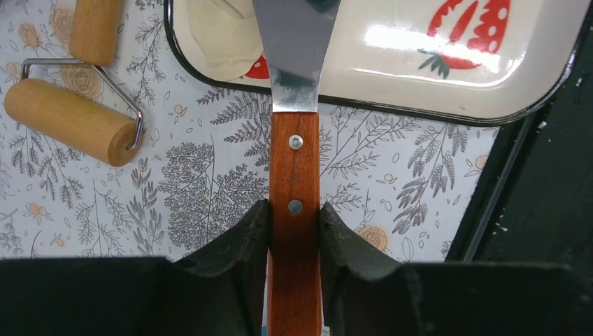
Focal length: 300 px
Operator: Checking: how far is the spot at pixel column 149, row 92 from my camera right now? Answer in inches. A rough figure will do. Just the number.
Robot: 10
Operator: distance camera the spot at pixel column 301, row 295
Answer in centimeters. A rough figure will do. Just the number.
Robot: 13
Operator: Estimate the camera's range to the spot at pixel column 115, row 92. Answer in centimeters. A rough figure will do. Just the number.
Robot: 23
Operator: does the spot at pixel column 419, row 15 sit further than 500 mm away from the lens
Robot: no
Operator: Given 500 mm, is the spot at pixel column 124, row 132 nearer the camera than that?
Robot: yes
